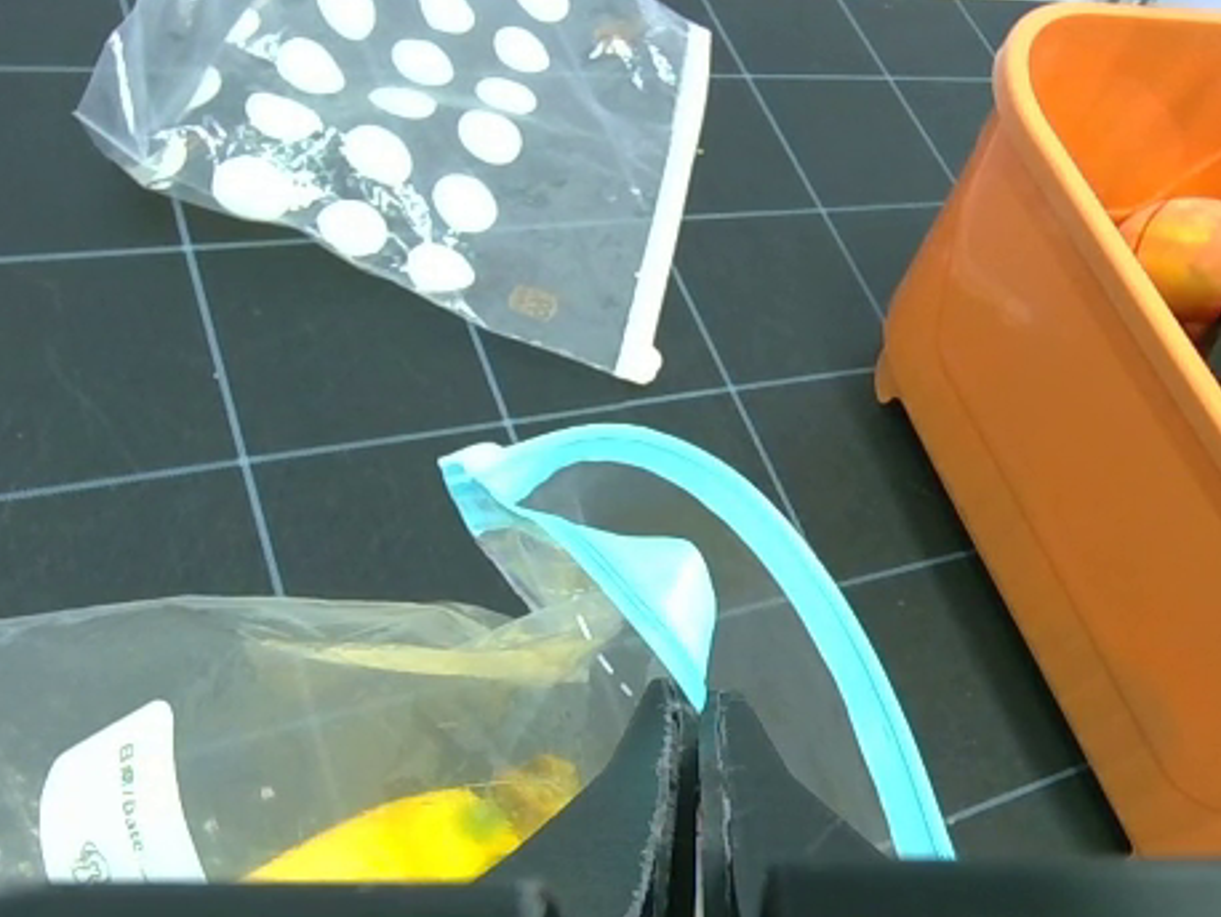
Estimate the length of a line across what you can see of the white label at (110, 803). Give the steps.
Physical size ≈ 3.9 cm
Edges: (40, 818), (176, 791)
Size in the image = √((176 − 40)² + (818 − 791)²) = 139 px
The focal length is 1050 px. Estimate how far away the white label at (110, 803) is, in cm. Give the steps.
Depth = focal length × physical size / size in the image = 1050 × 3.9 / 139 = 29.5 cm
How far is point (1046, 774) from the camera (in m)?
0.442
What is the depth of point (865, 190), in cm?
59.0
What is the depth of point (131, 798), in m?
0.315
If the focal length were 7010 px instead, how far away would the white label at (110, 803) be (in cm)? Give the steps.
Depth = focal length × physical size / size in the image = 7010 × 3.9 / 139 = 196.7 cm
